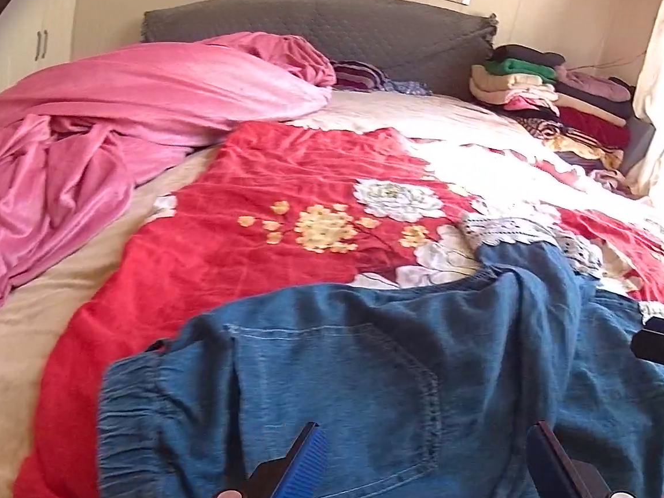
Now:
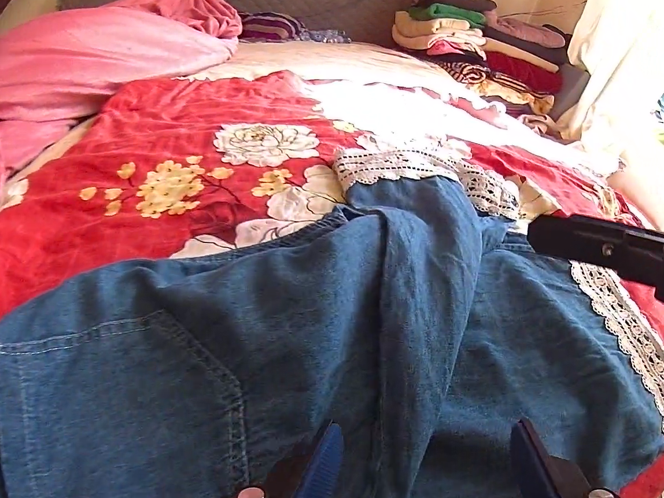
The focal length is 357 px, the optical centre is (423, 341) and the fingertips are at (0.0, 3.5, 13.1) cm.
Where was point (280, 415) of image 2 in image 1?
[463, 400]
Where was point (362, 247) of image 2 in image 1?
[510, 295]
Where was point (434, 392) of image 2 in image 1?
[555, 397]
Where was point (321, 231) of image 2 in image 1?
[481, 282]
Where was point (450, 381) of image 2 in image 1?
[564, 392]
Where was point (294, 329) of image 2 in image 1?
[476, 345]
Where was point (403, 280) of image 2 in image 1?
[535, 320]
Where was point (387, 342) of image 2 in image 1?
[527, 360]
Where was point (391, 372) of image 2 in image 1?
[530, 381]
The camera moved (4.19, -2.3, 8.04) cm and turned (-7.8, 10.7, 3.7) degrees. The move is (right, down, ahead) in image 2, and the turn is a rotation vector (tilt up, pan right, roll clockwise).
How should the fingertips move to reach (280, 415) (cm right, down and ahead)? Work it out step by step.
Same point in image 1: (463, 400)
Lens distortion: too large to triangulate
Estimated depth ≈ 13.1 cm
Right of the camera ≈ -5.6 cm
Down from the camera ≈ 2.9 cm
Offset = (right, down, depth) - fingertips = (-5.6, 2.9, 13.1) - (0.0, 3.5, 13.1) = (-5.6, -0.6, 0.0) cm
Between the fingers? no
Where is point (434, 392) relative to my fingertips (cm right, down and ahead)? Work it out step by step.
Same point in image 1: (555, 397)
Lens distortion: small
With the camera's turn undone = (555, 397) rotated by (7.8, -10.7, -3.7) degrees = (484, 340)
Disparity in y = 340 - 392 = -52 px
Pixels from centre = 340 - 341 = -1 px
Depth = (focal length * move down - pixels from centre * move ahead) / disparity = (357 * (-2.3) - (-1) * 8.04) / (-52) = (-821.1 - (-8.04)) / (-52) = -813.06 / (-52) = 15.6 cm
Right of the camera = (x - centre x) * depth / focal length = (434 - 423) * 15.6 / 357 = 0.5 cm
Down from the camera = (y - centre y) * depth / focal length = (392 - 341) * 15.6 / 357 = 2.2 cm
Offset = (right, down, depth) - fingertips = (0.5, 2.2, 15.6) - (0.0, 3.5, 13.1) = (0.5, -1.3, 2.5) cm
Between the fingers? no
